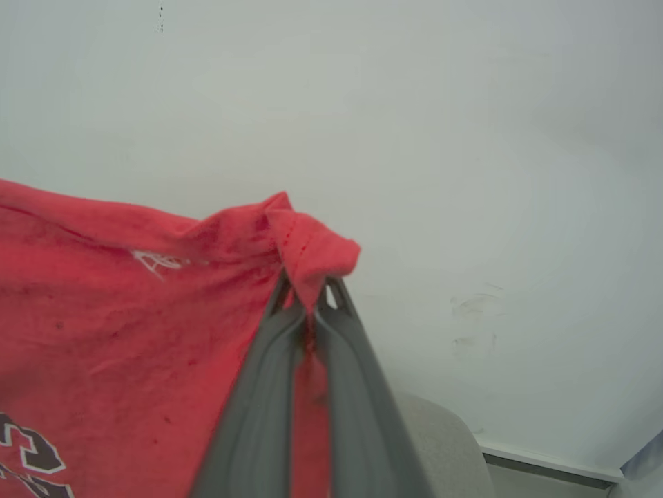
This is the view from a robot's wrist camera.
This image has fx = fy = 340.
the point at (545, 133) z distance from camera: 54.5 centimeters.
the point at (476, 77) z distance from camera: 51.9 centimeters.
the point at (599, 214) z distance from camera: 59.2 centimeters.
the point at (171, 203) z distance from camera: 66.0 centimeters.
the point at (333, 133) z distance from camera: 57.5 centimeters.
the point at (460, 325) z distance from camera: 71.7 centimeters.
